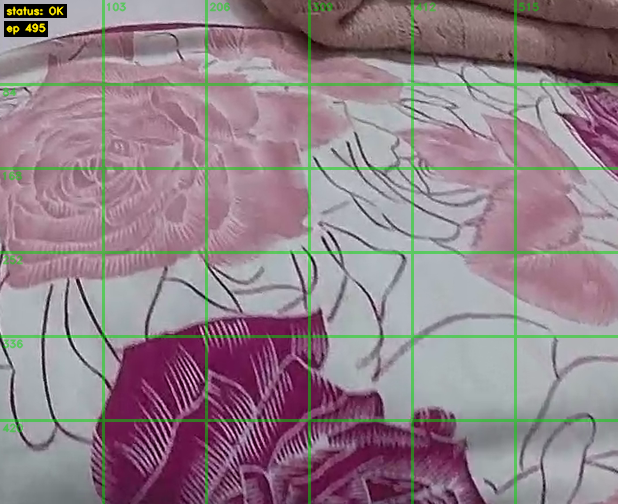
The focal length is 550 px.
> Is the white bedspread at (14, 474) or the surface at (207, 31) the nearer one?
the white bedspread at (14, 474)
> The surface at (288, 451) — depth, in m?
0.102 m
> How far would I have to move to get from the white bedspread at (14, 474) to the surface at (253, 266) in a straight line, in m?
0.073 m
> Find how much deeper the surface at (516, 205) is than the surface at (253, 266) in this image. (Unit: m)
0.036 m
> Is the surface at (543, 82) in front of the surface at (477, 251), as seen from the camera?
no
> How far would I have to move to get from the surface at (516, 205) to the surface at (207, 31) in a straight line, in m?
0.147 m
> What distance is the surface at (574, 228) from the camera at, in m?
0.166 m
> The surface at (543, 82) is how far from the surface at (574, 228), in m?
0.110 m
